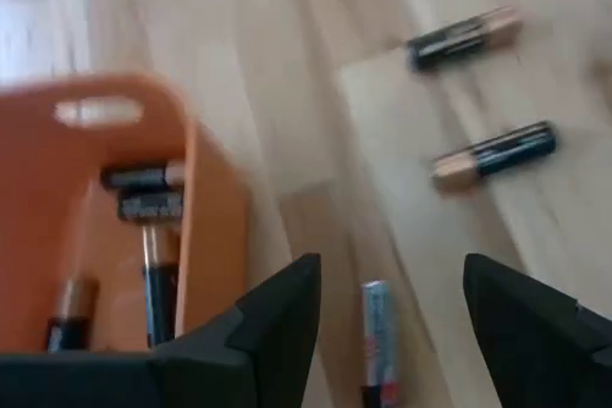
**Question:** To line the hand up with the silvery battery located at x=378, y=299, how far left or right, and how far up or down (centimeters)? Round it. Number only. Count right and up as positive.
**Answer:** (0, -3)

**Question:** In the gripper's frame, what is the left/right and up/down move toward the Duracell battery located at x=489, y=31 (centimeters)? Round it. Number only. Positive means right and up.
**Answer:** (5, 7)

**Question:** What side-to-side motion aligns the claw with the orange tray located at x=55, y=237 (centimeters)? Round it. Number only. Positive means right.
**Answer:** -15

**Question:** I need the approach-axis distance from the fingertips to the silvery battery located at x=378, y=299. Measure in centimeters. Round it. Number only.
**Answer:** 4

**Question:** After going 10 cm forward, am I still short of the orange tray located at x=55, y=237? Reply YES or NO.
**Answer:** NO.

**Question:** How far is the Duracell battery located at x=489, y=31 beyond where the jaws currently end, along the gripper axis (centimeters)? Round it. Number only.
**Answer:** 10

